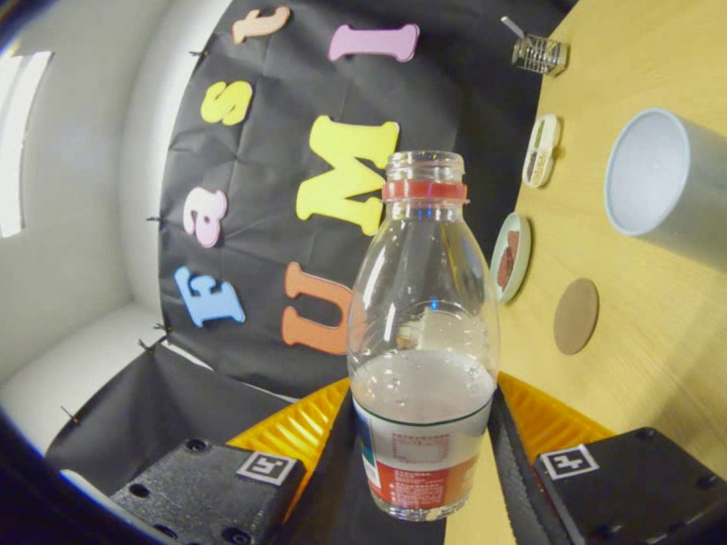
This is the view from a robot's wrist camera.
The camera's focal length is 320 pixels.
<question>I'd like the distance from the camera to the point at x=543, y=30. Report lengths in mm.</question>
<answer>571 mm</answer>
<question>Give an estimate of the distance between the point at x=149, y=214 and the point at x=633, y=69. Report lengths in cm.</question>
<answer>192.7 cm</answer>
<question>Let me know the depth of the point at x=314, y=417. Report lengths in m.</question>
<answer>0.106 m</answer>
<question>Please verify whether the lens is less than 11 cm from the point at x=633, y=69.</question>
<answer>no</answer>
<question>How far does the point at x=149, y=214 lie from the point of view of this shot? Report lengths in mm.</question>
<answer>1428 mm</answer>
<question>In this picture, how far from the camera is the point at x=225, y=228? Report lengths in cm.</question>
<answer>114.8 cm</answer>
